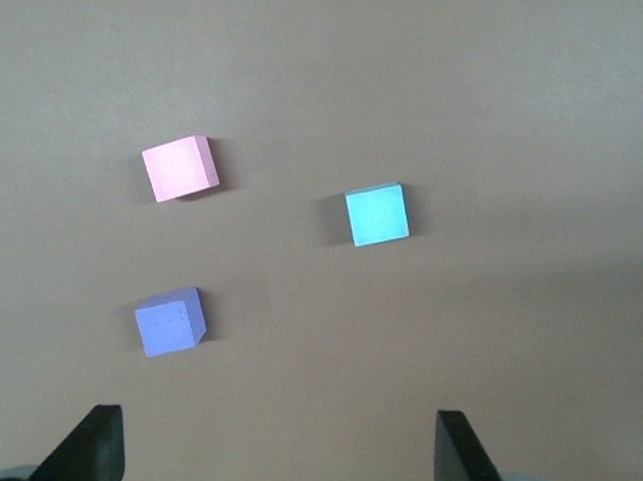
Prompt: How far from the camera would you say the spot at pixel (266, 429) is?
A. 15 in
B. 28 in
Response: B

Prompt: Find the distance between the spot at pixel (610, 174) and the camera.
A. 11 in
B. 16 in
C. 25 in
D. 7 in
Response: C

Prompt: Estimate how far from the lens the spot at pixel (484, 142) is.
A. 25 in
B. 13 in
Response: A

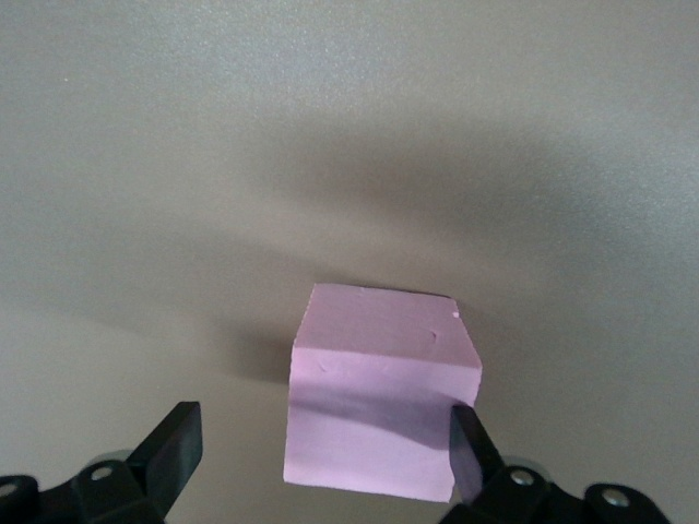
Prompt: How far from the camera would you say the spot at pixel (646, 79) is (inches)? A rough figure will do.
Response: 6 in.

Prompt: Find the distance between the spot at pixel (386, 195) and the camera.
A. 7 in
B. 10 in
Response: A

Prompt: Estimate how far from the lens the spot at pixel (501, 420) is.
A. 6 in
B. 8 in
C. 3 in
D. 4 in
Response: B

